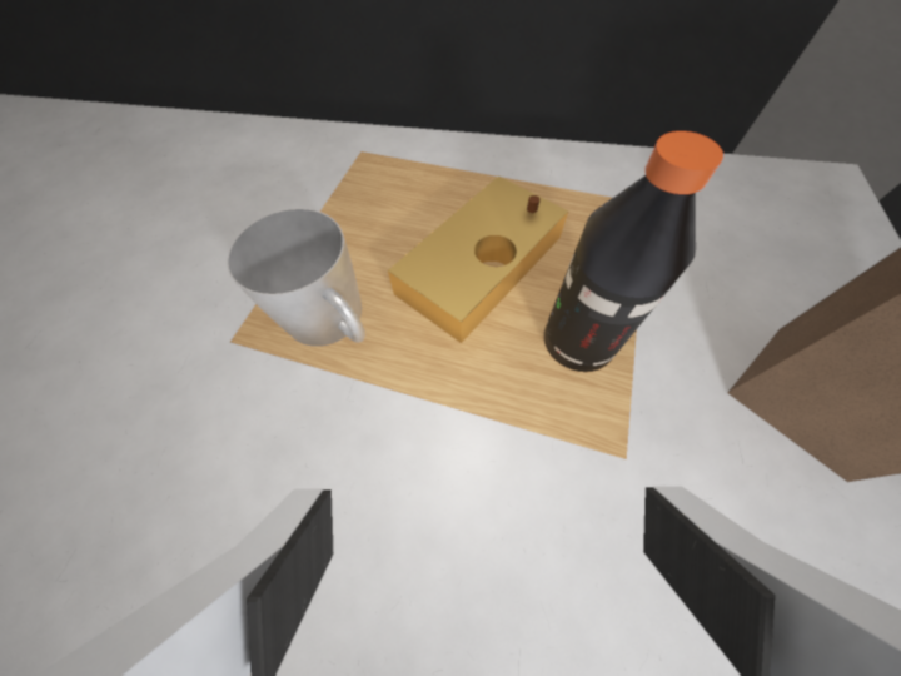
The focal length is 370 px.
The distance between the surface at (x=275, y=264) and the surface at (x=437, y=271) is 0.146 meters.
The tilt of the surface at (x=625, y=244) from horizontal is 62°.
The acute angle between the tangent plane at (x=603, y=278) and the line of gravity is 0°.
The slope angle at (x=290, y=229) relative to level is 87°.
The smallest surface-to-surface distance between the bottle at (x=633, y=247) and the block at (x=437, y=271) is 0.048 meters.
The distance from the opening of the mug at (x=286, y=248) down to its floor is 0.084 meters.
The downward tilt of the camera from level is 61°.
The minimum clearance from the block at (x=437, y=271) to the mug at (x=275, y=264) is 0.029 meters.
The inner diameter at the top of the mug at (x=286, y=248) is 0.086 meters.
